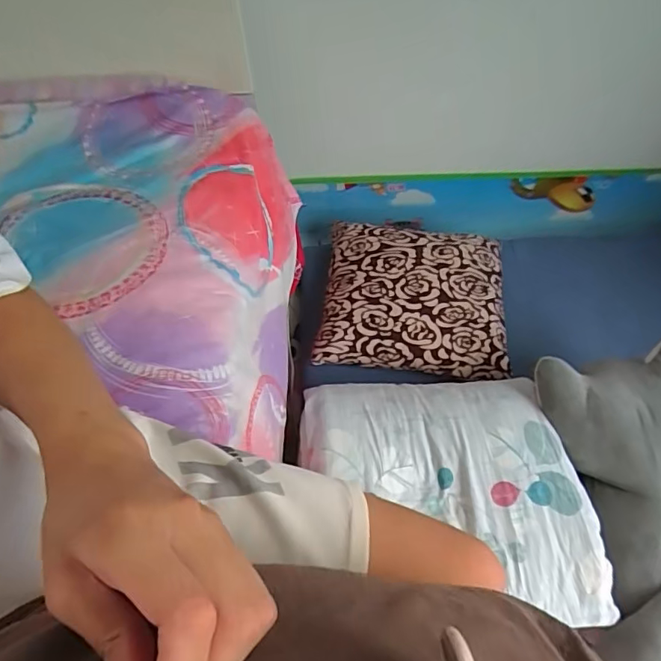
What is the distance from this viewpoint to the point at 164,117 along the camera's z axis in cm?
84.7

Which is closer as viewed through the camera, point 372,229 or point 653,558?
point 653,558

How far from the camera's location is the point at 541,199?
1301mm

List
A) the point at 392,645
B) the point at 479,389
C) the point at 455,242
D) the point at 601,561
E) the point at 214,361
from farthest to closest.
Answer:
the point at 455,242 → the point at 479,389 → the point at 601,561 → the point at 214,361 → the point at 392,645

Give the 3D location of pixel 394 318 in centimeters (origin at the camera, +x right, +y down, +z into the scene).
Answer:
(13.3, -2.6, 104.9)

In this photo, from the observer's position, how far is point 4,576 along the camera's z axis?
34.0 cm

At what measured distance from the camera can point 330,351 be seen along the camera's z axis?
1059 mm

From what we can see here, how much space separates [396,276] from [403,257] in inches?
2.21

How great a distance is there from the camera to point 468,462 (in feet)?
2.711

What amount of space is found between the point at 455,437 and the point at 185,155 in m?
0.648

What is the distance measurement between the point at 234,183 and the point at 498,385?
623 mm

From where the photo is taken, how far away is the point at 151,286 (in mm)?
696

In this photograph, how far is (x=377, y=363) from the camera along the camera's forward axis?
1064 millimetres

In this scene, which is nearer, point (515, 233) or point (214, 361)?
point (214, 361)

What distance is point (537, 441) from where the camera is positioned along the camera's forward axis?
0.858 meters

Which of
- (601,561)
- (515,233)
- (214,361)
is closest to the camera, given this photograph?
(214,361)

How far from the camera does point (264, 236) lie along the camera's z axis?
896 millimetres

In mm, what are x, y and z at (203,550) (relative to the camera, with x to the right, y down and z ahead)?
(-51, 89, 203)

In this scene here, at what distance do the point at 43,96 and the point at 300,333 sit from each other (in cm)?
70.7

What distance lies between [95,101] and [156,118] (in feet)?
0.370

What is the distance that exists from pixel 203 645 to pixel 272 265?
78.9 centimetres

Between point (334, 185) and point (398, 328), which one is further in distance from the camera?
point (334, 185)

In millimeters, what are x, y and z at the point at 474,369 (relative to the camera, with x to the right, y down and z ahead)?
(301, 81, 1051)
